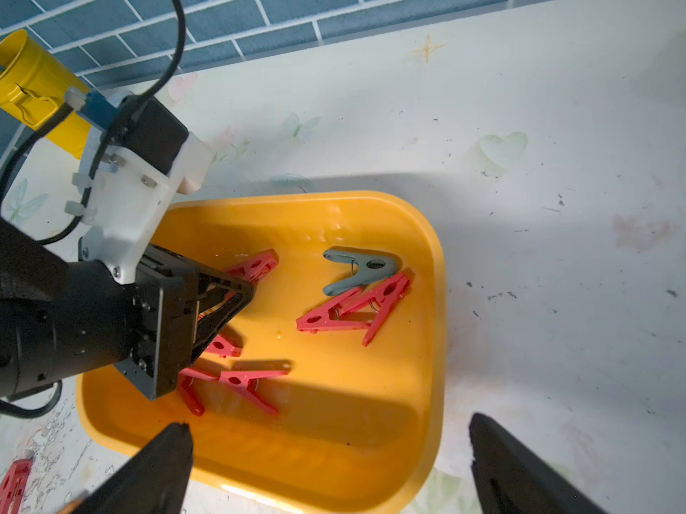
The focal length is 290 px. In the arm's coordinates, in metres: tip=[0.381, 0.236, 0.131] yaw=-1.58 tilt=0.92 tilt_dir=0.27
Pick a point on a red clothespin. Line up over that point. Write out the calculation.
Red clothespin: pixel (7, 497)
Spot straight below the gripper: (380, 415)
Gap right in the image ≈ -0.347 m
Gap up in the image ≈ -0.072 m
Image right, in the arm's axes = (cos(yaw), sin(yaw)) = (cos(-1.58), sin(-1.58)) = (-0.009, -1.000)
Image up, in the arm's axes = (-sin(yaw), cos(yaw)) = (1.000, -0.009)
Move = gap right × image right + gap up × image up = -0.347 × (-0.009, -1.000) + (-0.072) × (1.000, -0.009) = (-0.069, 0.348) m
Target = tip + move = (0.381, 0.236) + (-0.069, 0.348) = (0.312, 0.584) m
Length of the move = √((-0.069)² + 0.348²) = 0.355 m
Already lined up (within 0.02 m)? 0.355 ≥ 0.02, so no
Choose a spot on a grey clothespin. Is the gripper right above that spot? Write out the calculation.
Grey clothespin: pixel (376, 266)
Spot straight below the gripper: (380, 415)
Gap right in the image ≈ 0.006 m
Gap up in the image ≈ 0.099 m
Image right, in the arm's axes = (cos(yaw), sin(yaw)) = (cos(-1.58), sin(-1.58)) = (-0.009, -1.000)
Image up, in the arm's axes = (-sin(yaw), cos(yaw)) = (1.000, -0.009)
Move = gap right × image right + gap up × image up = 0.006 × (-0.009, -1.000) + 0.099 × (1.000, -0.009) = (0.099, -0.007) m
Target = tip + move = (0.381, 0.236) + (0.099, -0.007) = (0.480, 0.229) m
Length of the move = √(0.099² + (-0.007)²) = 0.099 m
Lined up (within 0.02 m)? 0.099 ≥ 0.02, so no
